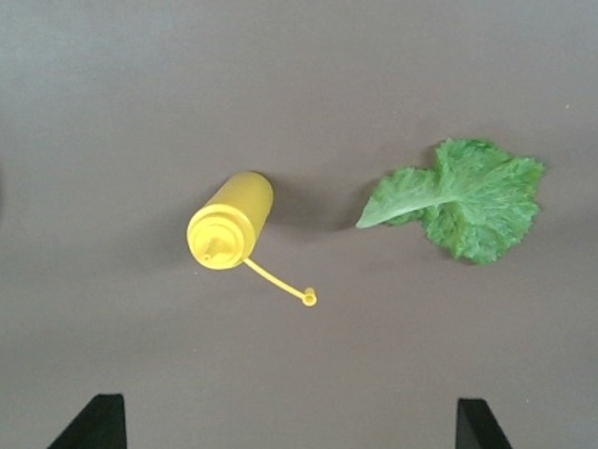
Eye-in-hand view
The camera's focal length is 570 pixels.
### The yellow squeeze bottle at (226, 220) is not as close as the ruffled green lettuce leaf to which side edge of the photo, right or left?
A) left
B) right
B)

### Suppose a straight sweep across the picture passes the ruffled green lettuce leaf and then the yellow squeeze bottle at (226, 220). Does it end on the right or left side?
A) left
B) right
A)

